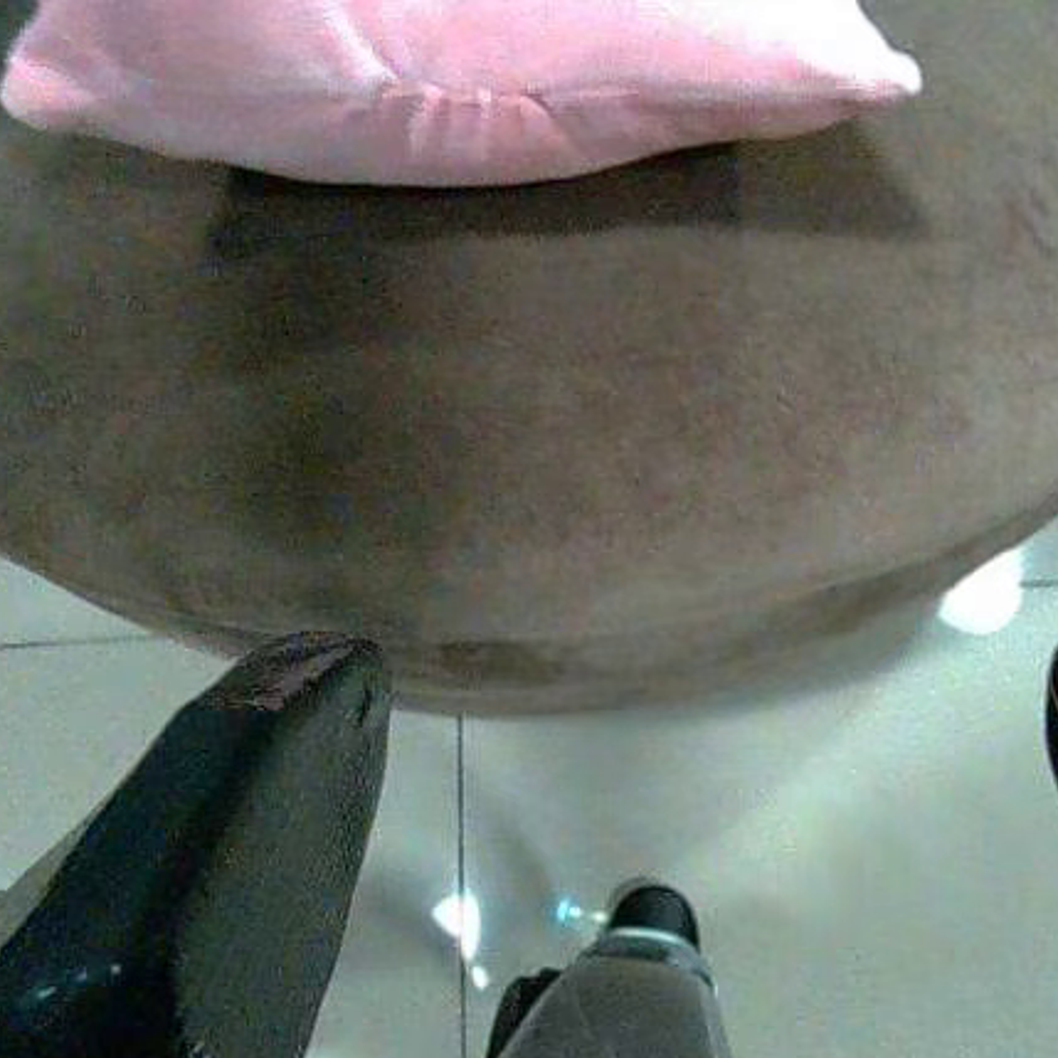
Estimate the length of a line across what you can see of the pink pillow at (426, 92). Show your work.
True span ~ 27.7 cm
Endpoints: (1, 92), (916, 92)
Span in pixels = 916 - 1 = 915 px
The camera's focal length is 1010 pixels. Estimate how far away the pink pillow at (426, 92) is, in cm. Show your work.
Depth = focal length * true span / span in pixels = 1010 * 27.7 / 915 = 30.6 cm
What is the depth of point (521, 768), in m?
0.740
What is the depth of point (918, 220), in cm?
41.4
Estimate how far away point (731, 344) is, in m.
0.404
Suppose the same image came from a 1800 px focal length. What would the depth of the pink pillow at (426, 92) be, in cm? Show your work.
Depth = focal length * true span / span in pixels = 1800 * 27.7 / 915 = 54.5 cm
